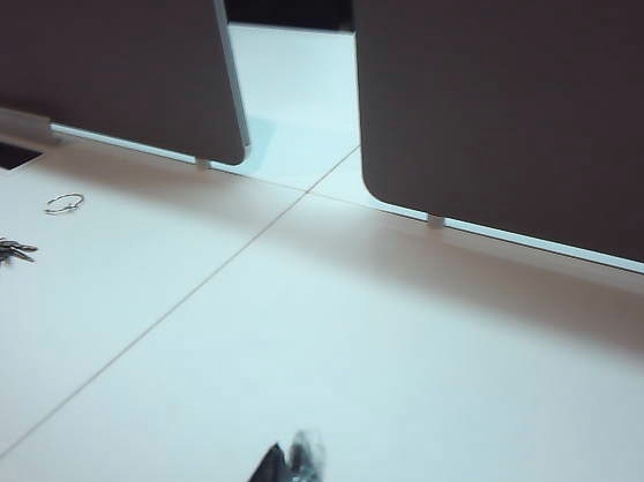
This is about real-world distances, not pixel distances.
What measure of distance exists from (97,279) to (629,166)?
0.596 m

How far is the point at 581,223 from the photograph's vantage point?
55.2cm

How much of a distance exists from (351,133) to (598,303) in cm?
51.5

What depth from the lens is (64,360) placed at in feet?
1.779

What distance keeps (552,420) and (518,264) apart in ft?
0.678

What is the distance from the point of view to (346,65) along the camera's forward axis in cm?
121.6

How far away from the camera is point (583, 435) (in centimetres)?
41.5

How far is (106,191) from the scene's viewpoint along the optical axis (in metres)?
0.826

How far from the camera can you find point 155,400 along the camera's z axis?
1.598ft

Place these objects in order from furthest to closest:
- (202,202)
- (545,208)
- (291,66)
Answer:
(291,66) > (202,202) > (545,208)

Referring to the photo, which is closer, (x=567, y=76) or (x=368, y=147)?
(x=567, y=76)

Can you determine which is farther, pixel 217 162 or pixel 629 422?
pixel 217 162

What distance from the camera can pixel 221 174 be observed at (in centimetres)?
83.7

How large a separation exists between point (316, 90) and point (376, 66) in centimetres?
54.7

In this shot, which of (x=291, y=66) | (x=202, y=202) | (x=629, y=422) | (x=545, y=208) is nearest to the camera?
(x=629, y=422)

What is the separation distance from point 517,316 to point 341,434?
0.722 ft

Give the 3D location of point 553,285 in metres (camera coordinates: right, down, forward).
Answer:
(0.249, 0.048, 0.558)

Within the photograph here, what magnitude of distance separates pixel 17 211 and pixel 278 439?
59.0 cm

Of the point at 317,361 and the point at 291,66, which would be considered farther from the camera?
the point at 291,66

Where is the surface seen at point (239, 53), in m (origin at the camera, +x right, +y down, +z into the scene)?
(-0.211, -0.480, 1.360)

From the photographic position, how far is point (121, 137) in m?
0.898

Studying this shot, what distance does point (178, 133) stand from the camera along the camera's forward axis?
2.680 ft

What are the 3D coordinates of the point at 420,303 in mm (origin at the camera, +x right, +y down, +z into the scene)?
(105, 67, 555)
